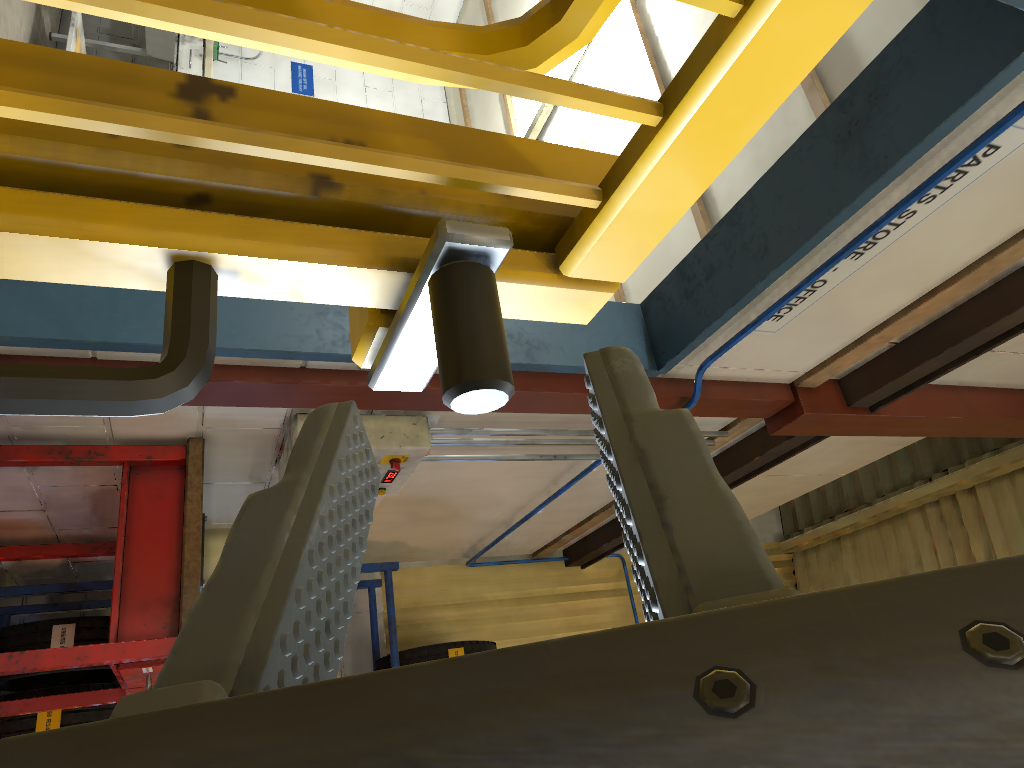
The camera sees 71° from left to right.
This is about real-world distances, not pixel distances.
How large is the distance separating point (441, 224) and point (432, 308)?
0.02 metres

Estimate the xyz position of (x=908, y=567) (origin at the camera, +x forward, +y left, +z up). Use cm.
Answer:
(408.5, -224.0, -103.7)

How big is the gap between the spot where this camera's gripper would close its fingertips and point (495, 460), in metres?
2.35

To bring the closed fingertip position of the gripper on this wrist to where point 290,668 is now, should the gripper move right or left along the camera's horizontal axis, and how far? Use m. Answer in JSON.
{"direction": "left", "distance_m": 0.022}

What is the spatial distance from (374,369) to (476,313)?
7.0cm

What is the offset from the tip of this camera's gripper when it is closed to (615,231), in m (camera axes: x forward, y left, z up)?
(0.047, -0.036, 0.049)

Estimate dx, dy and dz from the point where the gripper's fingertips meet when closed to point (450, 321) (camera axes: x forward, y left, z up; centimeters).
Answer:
(2.4, 0.8, 2.2)

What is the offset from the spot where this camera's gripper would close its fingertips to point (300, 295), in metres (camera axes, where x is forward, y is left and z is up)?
(0.051, 0.052, 0.032)

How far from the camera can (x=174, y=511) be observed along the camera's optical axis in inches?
77.19

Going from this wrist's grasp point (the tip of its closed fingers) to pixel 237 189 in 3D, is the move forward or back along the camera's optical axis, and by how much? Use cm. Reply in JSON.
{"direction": "forward", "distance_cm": 3.3}

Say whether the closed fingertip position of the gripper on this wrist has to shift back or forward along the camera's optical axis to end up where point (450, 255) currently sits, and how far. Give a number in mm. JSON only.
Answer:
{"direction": "forward", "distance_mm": 30}

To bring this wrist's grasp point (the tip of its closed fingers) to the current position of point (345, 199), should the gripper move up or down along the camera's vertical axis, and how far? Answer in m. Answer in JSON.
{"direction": "up", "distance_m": 0.057}

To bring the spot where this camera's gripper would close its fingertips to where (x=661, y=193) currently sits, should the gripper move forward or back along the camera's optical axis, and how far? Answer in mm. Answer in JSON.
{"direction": "forward", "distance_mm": 35}

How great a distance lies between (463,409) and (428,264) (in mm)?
39

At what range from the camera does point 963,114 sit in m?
1.28

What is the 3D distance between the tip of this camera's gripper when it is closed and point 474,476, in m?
2.64

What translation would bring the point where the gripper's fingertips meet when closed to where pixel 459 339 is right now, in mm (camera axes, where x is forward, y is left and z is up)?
(21, 5, 18)

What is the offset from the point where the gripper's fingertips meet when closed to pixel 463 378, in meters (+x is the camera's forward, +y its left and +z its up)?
(0.017, 0.004, 0.008)

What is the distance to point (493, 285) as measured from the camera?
185 mm

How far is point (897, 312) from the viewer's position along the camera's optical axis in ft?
6.71
